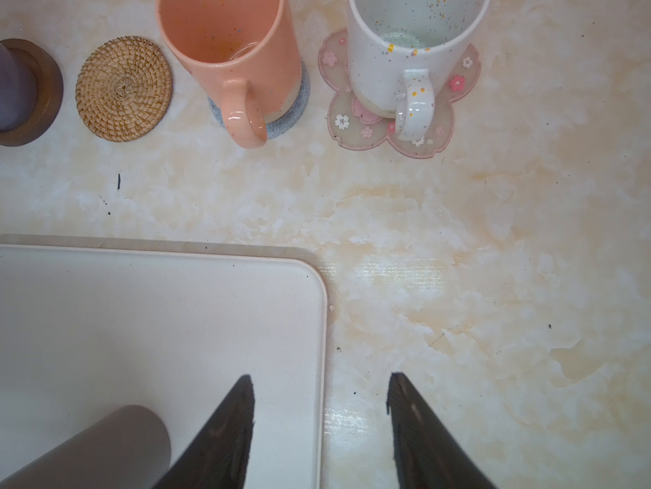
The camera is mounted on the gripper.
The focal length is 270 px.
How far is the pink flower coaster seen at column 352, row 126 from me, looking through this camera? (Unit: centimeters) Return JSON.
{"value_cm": 26.5}
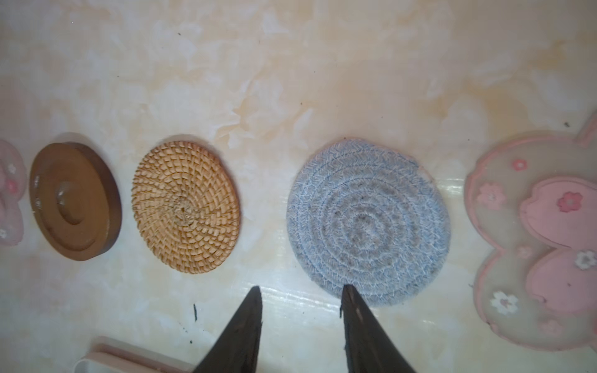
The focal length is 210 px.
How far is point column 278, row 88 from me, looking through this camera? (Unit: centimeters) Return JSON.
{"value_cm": 14.8}
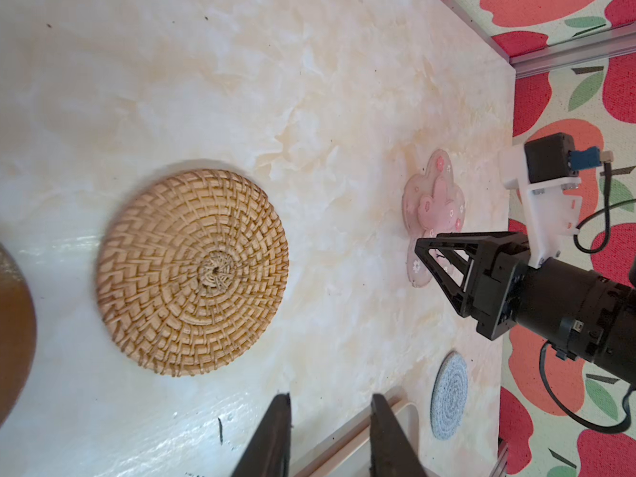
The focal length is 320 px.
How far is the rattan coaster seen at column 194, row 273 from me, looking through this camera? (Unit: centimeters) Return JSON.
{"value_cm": 17.8}
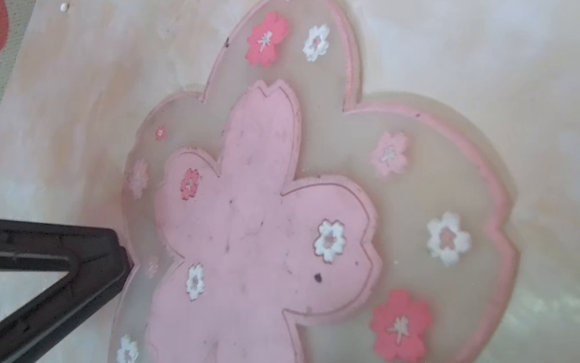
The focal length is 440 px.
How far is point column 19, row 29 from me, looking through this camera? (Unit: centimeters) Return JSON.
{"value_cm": 38.9}
